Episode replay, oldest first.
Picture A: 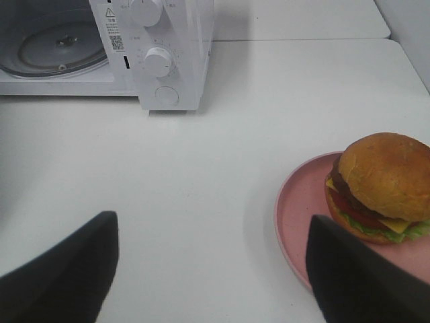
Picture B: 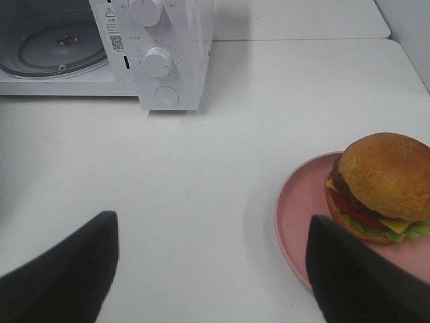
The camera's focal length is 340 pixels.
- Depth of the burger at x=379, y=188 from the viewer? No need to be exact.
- 0.32 m
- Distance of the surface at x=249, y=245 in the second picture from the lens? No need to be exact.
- 0.38 m
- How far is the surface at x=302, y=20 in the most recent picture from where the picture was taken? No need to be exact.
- 0.73 m
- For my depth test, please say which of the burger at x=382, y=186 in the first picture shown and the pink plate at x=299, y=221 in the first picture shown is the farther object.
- the pink plate
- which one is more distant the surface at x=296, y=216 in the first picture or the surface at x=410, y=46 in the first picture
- the surface at x=410, y=46 in the first picture
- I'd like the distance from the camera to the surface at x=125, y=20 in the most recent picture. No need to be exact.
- 0.42 m
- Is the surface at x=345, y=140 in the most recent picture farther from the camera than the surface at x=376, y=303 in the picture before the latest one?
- yes
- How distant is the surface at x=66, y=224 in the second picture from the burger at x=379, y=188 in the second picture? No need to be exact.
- 0.35 m
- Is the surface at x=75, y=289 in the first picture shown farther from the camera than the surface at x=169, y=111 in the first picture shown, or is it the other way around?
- the surface at x=169, y=111 in the first picture shown
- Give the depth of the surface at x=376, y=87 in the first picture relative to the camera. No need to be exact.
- 0.55 m
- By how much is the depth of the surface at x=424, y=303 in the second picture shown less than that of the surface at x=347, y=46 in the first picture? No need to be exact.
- 0.57 m
